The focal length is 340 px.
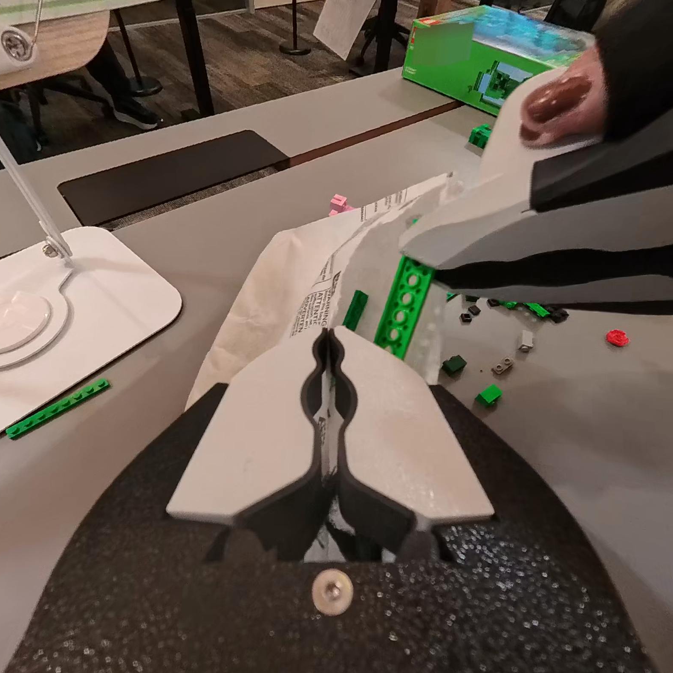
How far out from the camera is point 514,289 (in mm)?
134

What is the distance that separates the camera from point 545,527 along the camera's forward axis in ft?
0.20

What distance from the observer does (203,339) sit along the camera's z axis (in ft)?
0.92

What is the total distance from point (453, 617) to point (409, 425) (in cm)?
4.0

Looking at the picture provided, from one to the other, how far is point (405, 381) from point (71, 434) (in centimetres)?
24.2

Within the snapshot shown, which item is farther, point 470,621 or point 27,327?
point 27,327

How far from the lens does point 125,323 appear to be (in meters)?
0.28

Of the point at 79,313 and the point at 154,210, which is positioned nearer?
the point at 79,313

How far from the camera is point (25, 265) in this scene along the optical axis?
12.06 inches

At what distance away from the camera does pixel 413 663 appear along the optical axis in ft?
0.13

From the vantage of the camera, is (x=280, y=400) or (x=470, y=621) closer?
(x=470, y=621)

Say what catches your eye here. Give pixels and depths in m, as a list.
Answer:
- long green plate [56, 409]: 0.230 m
- white paper bag [273, 290]: 0.222 m
- green set box [486, 59]: 0.545 m

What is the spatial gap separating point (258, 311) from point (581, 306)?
0.562 ft

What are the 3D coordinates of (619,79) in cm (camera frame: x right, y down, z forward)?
(6.3, -5.6, 8.1)

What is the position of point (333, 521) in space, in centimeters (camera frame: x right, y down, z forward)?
(-0.2, 9.7, 17.4)

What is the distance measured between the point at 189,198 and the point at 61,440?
0.29 metres

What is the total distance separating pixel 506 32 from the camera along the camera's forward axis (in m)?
0.58

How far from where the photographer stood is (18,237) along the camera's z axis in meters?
0.33
